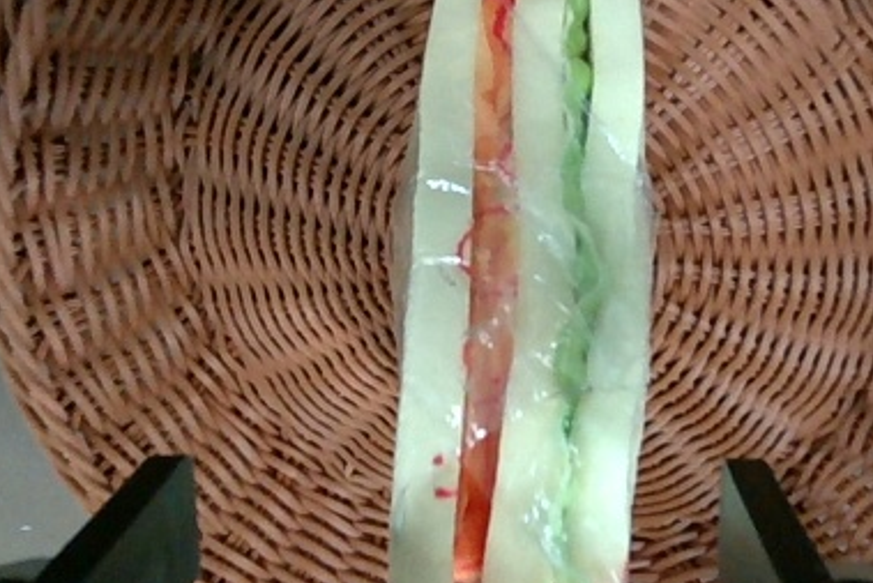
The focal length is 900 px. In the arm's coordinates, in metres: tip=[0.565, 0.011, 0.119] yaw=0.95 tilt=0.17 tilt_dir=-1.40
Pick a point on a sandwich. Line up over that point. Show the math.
Sandwich: at (519, 312)
Spot straight below the gripper: (467, 464)
Error right in the image ≈ 0.007 m
Error up in the image ≈ 0.022 m
Image right, in the arm's axes = (cos(yaw), sin(yaw)) = (cos(0.95), sin(0.95)) = (0.582, 0.813)
Image up, in the arm's axes = (-sin(yaw), cos(yaw)) = (-0.813, 0.582)
Move = error right × image right + error up × image up = 0.007 × (0.582, 0.813) + 0.022 × (-0.813, 0.582) = (-0.014, 0.018) m
Target = tip + move = (0.565, 0.011) + (-0.014, 0.018) = (0.551, 0.029) m
Length of the move = √((-0.014)² + 0.018²) = 0.023 m
Lined up before moving (within 0.02 m)? 0.023 ≥ 0.02, so no
